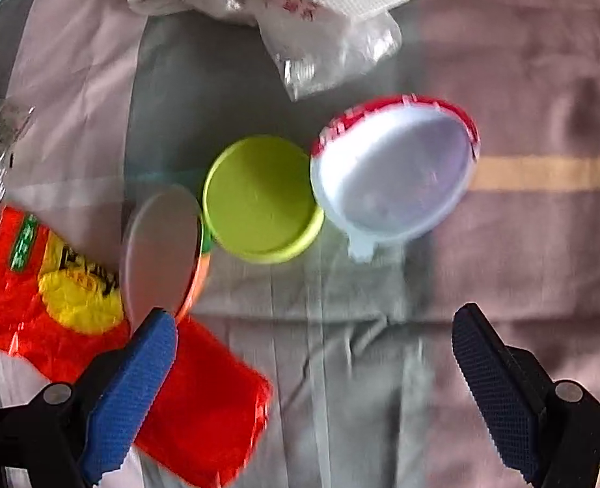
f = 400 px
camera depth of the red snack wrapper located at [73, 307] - 0.198 m
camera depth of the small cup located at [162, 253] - 0.173 m
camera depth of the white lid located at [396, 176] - 0.160 m
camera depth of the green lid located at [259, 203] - 0.176 m
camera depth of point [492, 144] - 0.165 m
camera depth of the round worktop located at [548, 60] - 0.157 m
